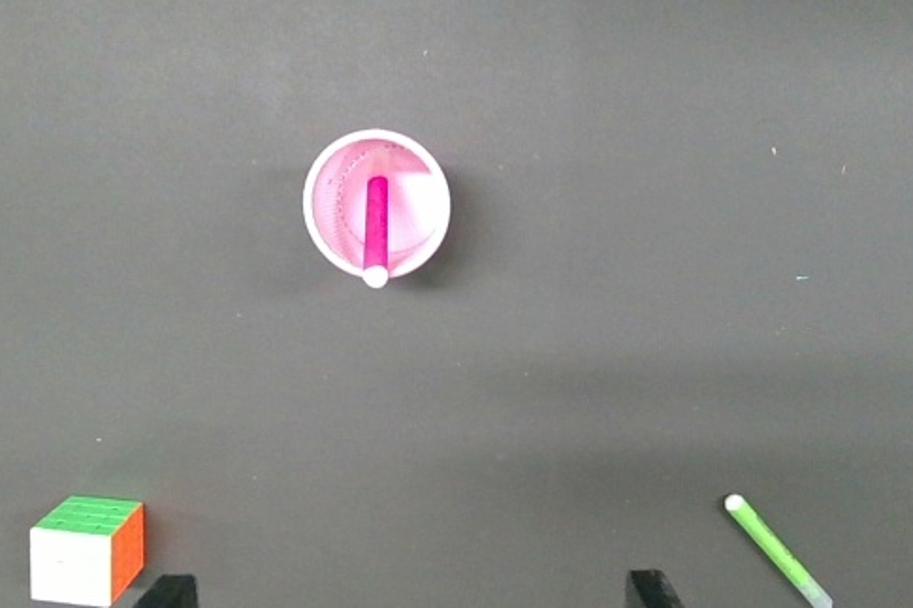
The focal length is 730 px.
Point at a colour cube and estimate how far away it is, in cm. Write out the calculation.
Position in the image: (89, 548)
Endpoints: (31, 551), (145, 551)
Size in pixels = 145 - 31 = 114 px
Actual size: about 8.4 cm
Depth = focal length * actual size / size in pixels = 730 * 8.4 / 114 = 53.8 cm
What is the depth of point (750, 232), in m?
0.55
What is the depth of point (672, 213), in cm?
54.4
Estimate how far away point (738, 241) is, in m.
0.55
